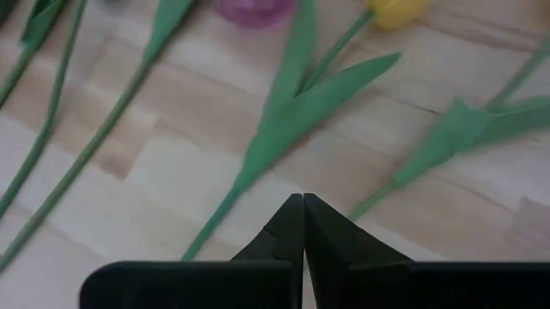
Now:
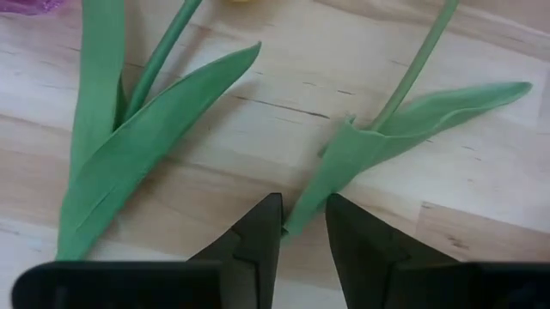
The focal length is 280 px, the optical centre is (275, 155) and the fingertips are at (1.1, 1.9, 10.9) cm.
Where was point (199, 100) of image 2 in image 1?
[352, 85]
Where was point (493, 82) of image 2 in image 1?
out of view
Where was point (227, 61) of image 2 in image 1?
[375, 61]
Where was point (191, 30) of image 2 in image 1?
[347, 45]
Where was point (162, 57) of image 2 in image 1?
[329, 59]
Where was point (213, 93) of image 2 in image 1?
[361, 82]
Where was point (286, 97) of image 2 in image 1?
[411, 96]
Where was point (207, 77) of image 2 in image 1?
[360, 70]
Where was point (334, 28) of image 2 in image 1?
[454, 52]
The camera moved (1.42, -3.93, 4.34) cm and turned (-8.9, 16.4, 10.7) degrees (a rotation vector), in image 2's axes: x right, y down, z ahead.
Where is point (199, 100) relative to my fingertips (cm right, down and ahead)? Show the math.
In image 1: (352, 85)
Lens distortion: small
Corrected for the turn = (352, 85) rotated by (8.9, -16.4, -10.7) degrees = (254, 33)
Disparity in y = 33 - 100 = -67 px
Pixels from centre = 33 - 155 = -122 px
Depth = (focal length * move down - pixels from centre * move ahead) / disparity = (280 * (-3.93) - (-122) * 4.34) / (-67) = (-1100.4 - (-529.48)) / (-67) = -570.92 / (-67) = 8.5 cm
Right of the camera = (x - centre x) * depth / focal length = (199 - 275) * 8.5 / 280 = -2.3 cm
Down from the camera = (y - centre y) * depth / focal length = (100 - 155) * 8.5 / 280 = -1.7 cm
From the fingertips = (right, down, depth) - fingertips = (-2.3, -1.7, 8.5) - (1.1, 1.9, 10.9) = (-3.4, -3.6, -2.4) cm
Between the fingers? no
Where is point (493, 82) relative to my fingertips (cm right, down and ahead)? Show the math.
In image 1: out of view, so can't triangulate
Estimated depth ~ 11.3 cm
Right of the camera = (x - centre x) * depth / focal length = (493 - 275) * 11.3 / 280 = 8.8 cm
Down from the camera = (y - centre y) * depth / focal length = (82 - 155) * 11.3 / 280 = -2.9 cm
From the fingertips = (right, down, depth) - fingertips = (8.8, -2.9, 11.3) - (1.1, 1.9, 10.9) = (7.7, -4.8, 0.4) cm
Between the fingers? no
